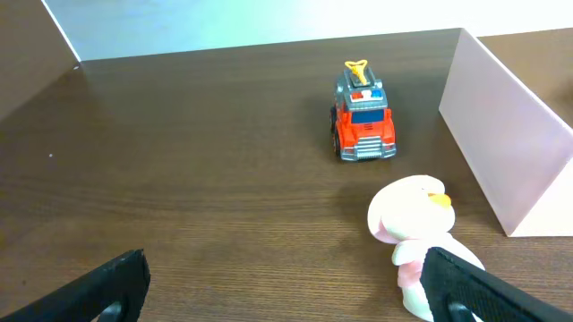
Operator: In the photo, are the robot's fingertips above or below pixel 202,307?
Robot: Above
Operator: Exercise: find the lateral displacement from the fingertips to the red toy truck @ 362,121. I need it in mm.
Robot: Right 74 mm
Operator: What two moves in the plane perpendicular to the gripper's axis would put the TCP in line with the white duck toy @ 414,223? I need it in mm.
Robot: Right 92 mm / down 61 mm
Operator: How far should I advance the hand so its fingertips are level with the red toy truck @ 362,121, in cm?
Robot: 20.7 cm
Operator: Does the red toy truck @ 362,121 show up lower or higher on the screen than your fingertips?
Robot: Higher
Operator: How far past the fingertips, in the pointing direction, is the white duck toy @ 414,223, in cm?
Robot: 9.9 cm
